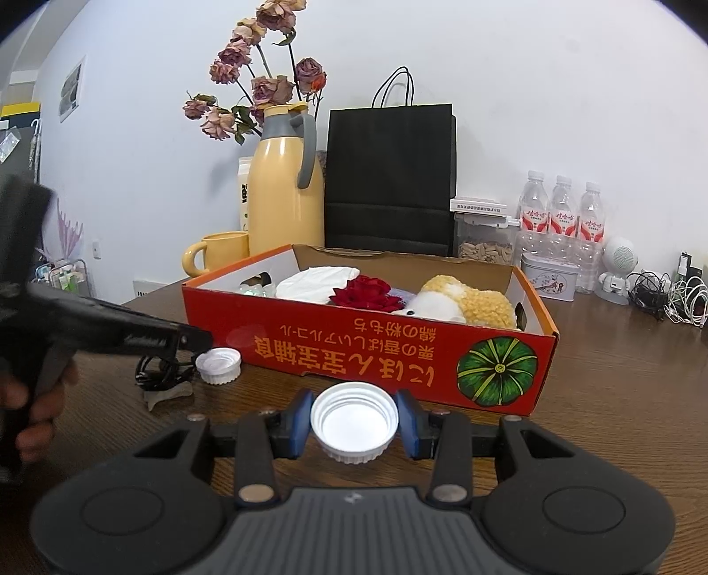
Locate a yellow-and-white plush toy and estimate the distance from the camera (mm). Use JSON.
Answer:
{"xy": [465, 304], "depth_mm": 289}

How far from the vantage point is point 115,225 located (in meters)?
1.122

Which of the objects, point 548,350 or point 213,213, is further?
point 213,213

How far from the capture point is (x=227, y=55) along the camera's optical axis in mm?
435

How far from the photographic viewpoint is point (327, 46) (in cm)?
60.0

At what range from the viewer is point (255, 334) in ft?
0.908

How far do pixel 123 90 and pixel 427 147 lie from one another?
4.385 ft

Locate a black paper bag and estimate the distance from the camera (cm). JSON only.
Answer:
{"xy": [392, 176], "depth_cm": 57.3}

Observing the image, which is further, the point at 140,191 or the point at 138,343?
the point at 140,191

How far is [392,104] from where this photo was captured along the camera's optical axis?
612 mm

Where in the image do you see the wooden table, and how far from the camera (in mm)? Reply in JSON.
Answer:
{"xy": [620, 398], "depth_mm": 233}

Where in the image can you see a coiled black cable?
[159, 376]

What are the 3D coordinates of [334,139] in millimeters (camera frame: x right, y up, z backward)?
(-41, 362, -592)

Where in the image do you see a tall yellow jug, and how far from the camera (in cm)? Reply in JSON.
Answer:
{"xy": [285, 194], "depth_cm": 50.9}

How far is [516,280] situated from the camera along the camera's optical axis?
36.3 cm

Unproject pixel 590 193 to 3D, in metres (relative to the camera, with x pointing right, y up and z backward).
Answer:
(0.472, 0.252, -0.499)

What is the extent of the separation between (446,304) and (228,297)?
7.44 inches

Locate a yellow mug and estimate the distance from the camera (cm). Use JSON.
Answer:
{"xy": [221, 254], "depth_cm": 55.9}

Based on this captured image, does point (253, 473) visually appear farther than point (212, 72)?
No

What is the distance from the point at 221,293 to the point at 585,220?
2.089 feet

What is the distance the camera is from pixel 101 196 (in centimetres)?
111.5

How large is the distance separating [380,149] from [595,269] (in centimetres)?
49.3

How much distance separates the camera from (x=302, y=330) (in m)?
0.258
